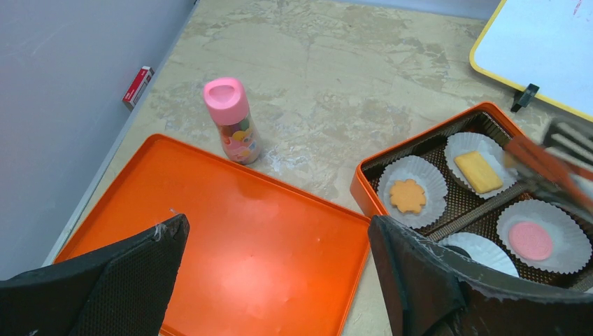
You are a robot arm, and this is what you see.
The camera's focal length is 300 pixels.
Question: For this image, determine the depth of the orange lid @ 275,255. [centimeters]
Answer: about 34.6 centimeters

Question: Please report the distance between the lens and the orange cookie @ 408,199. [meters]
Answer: about 0.354 meters

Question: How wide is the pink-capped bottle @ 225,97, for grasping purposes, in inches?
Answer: about 1.4 inches

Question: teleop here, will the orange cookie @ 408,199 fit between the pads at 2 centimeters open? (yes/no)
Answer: no

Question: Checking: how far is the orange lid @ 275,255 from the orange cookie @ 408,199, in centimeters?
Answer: about 17.0 centimeters

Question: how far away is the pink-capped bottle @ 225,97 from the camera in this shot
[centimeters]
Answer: about 29.6 centimeters

